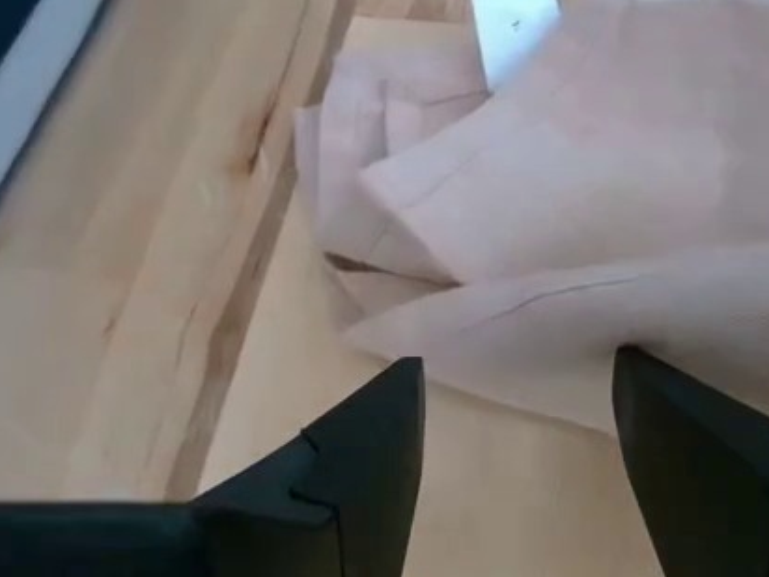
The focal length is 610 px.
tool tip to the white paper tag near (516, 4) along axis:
10.8 cm.
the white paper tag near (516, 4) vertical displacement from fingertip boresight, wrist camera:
Up by 7.2 cm.
